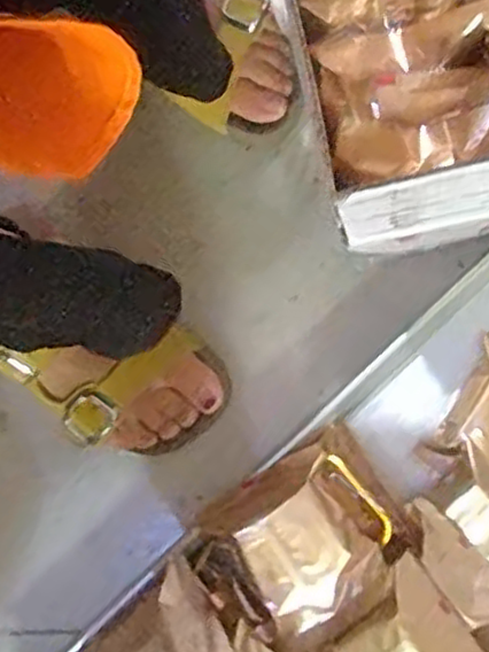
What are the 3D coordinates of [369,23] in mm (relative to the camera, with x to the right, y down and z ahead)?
(66, -163, 369)

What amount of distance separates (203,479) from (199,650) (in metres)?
0.155

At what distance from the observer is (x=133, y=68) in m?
0.360

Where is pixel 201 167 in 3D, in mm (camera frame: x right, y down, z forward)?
(-38, -151, 684)

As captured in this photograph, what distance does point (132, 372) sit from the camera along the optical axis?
24.52 inches

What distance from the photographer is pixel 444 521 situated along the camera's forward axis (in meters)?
0.589

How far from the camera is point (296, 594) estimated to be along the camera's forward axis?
595 millimetres

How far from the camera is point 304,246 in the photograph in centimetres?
66.8

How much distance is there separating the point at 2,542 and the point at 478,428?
425 millimetres

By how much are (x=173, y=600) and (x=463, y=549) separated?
222 mm

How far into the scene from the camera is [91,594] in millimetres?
704

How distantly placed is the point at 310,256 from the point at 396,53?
31.3 cm

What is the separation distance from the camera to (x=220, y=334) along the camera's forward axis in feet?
2.192

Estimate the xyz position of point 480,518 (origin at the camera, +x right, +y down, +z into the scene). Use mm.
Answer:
(189, 149, 585)

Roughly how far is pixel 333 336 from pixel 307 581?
7.61 inches

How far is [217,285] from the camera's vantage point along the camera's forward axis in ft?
2.217

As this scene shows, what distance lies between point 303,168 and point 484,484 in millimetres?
317

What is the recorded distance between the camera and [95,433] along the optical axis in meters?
0.626
